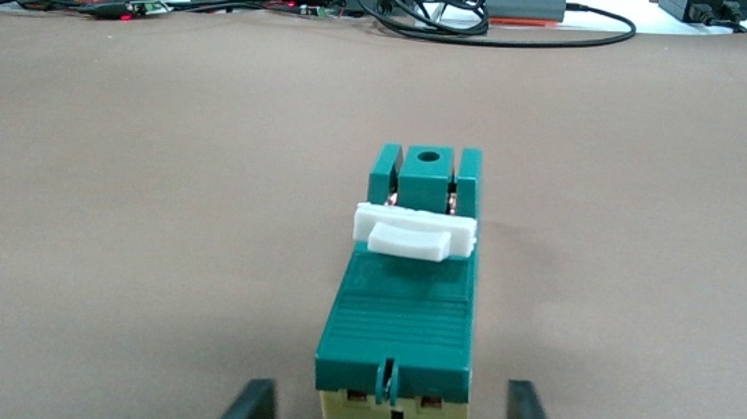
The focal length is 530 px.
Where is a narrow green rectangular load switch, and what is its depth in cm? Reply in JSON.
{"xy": [395, 347], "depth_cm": 14.7}
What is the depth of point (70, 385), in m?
0.17
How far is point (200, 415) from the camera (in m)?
0.16
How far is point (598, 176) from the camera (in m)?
0.29
